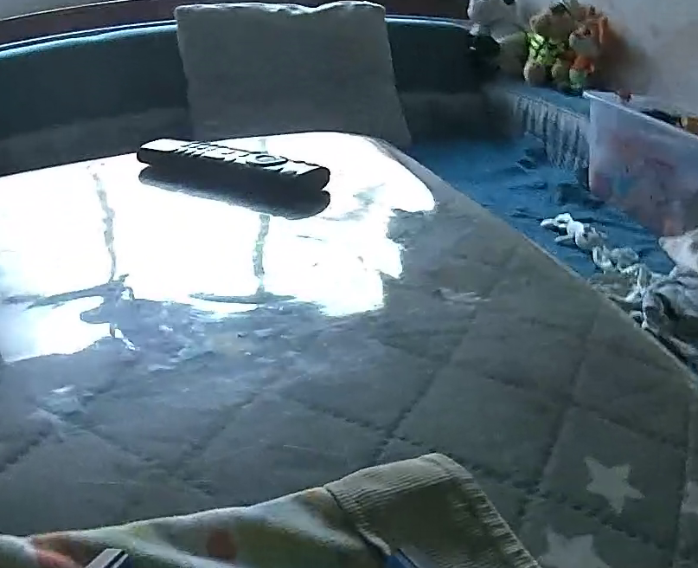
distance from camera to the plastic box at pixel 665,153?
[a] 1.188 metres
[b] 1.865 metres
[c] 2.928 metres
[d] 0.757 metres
[a] 1.188 metres
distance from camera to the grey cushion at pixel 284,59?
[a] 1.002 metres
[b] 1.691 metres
[b] 1.691 metres
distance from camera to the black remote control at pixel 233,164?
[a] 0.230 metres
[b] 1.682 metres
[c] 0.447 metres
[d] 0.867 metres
[c] 0.447 metres
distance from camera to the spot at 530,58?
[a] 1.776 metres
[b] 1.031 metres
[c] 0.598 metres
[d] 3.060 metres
[a] 1.776 metres
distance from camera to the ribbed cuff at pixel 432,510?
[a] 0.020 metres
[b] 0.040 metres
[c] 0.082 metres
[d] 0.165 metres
[d] 0.165 metres
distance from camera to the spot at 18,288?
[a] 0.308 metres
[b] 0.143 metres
[a] 0.308 metres
